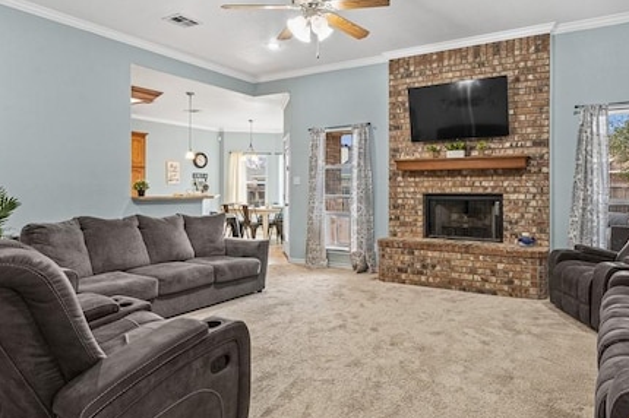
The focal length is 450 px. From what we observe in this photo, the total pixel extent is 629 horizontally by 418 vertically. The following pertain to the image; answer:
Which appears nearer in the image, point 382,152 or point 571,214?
point 571,214

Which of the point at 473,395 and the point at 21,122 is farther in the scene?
the point at 21,122

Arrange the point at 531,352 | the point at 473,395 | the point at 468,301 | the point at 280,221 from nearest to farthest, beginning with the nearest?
the point at 473,395 < the point at 531,352 < the point at 468,301 < the point at 280,221

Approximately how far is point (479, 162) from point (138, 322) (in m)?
4.01

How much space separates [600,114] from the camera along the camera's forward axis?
4.42 meters

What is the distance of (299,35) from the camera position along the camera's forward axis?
11.0 feet

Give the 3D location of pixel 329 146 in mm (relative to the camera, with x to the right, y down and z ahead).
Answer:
(258, -955, 6855)

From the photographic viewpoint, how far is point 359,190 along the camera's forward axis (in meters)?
6.22

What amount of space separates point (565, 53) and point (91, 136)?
527cm

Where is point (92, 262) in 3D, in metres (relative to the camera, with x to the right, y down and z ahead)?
(-1.91, 0.46, 4.22)

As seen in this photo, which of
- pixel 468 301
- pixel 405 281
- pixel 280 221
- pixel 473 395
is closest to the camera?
pixel 473 395

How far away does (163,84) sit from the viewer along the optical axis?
22.9 ft

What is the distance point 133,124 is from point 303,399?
9.22m

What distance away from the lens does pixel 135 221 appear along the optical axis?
4736mm

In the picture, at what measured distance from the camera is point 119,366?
1.64 m

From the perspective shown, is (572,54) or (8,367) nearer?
(8,367)

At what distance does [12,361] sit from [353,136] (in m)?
5.25

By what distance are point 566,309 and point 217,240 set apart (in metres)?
3.63

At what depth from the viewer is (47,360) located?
158 cm

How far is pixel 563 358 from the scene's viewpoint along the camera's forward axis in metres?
2.94

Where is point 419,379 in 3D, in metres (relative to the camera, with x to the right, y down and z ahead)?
(0.64, 1.03, 2.73)

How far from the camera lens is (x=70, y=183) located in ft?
16.5

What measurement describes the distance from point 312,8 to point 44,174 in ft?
10.8
